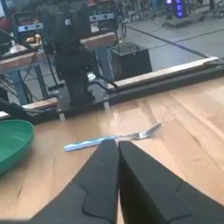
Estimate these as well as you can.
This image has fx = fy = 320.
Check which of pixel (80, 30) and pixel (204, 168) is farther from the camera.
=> Pixel (80, 30)
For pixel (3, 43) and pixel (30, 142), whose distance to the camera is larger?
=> Pixel (3, 43)
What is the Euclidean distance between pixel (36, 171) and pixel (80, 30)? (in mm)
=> About 259 mm
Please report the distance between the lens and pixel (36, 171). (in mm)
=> About 542 mm
